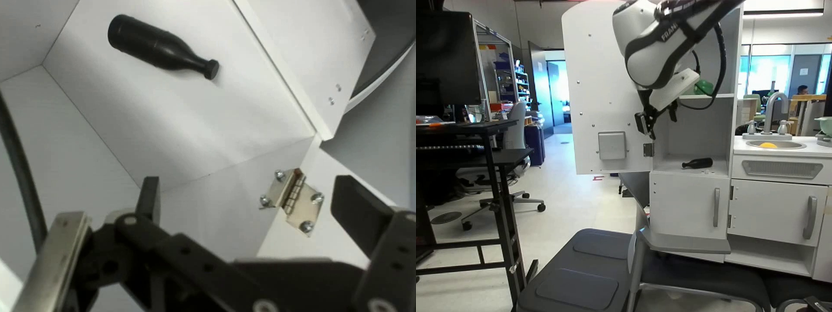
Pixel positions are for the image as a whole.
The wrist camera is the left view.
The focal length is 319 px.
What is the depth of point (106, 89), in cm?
39.0
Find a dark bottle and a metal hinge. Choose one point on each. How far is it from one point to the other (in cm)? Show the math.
Dark bottle: at (155, 46), depth ≈ 29.4 cm
Metal hinge: at (292, 196), depth ≈ 23.2 cm
Difference in the image plane ≈ 16.7 cm
Depth difference = 29.4 - 23.2 = 6.2 cm
Total distance = sqrt(difference in the image plane^2 + depth difference^2) = sqrt(16.7^2 + 6.2^2) = 17.8 cm
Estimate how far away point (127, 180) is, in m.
0.45
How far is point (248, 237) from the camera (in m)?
0.23
